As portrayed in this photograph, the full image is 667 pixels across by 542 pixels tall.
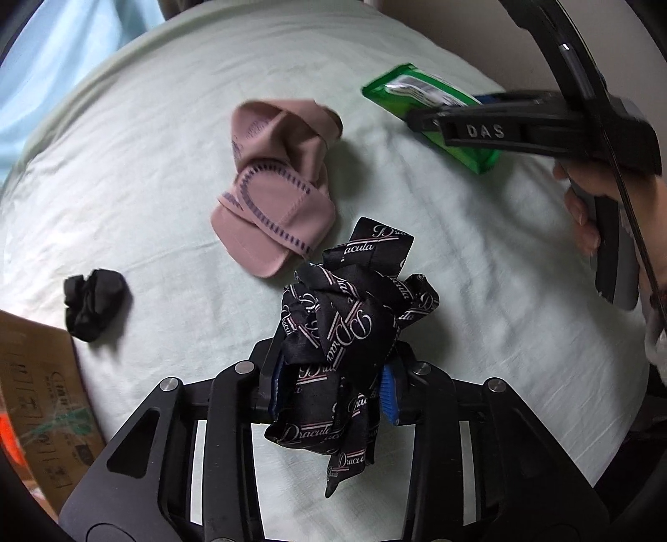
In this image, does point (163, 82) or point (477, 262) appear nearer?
point (477, 262)

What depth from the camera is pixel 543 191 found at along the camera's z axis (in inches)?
5.64

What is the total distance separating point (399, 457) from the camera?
9.4 cm

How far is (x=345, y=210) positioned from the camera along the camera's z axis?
5.47 inches

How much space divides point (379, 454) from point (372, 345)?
0.236ft

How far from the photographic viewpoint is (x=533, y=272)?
0.12 meters

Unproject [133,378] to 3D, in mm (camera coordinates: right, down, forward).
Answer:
(-123, 75, 109)

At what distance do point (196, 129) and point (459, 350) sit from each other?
0.24m

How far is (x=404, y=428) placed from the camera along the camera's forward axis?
3.94 inches

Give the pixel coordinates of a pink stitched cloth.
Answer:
(274, 183)

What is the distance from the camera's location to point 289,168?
119 mm

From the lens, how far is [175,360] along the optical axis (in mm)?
115

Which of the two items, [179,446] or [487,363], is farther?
[487,363]

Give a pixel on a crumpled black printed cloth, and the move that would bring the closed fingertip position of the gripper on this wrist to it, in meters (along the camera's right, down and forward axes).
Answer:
(350,329), offset (0.006, -0.013, -0.055)

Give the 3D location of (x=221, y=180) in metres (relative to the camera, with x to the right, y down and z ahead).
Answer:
(-0.072, -0.049, 0.150)

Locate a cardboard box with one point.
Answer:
(37, 408)

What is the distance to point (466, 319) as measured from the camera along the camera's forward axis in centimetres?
11.7

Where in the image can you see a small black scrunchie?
(94,302)

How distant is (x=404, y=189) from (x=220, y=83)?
202 mm

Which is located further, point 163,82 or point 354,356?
point 163,82
